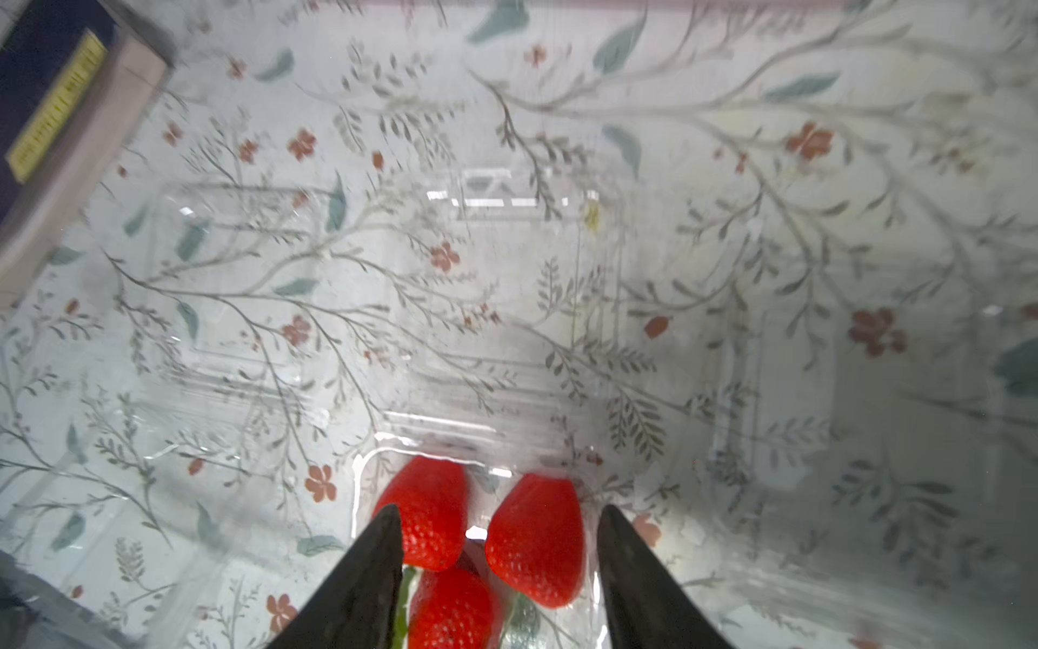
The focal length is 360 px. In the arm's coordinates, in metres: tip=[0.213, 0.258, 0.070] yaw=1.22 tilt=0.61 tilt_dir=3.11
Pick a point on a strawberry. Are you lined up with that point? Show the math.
Strawberry: at (535, 532)
Where the gripper would land, going straight down: (538, 458)
Error right in the image ≈ 0.003 m
Error up in the image ≈ -0.017 m
Image right, in the arm's axes = (cos(yaw), sin(yaw)) = (cos(1.22), sin(1.22)) = (0.344, 0.939)
Image up, in the arm's axes = (-sin(yaw), cos(yaw)) = (-0.939, 0.344)
Move = error right × image right + error up × image up = 0.003 × (0.344, 0.939) + (-0.017) × (-0.939, 0.344) = (0.017, -0.003) m
Goal = tip + move = (0.213, 0.258) + (0.017, -0.003) = (0.230, 0.255) m
Length of the move = √(0.017² + (-0.003)²) = 0.017 m
Lined up (within 0.02 m)? 0.017 < 0.02, so yes
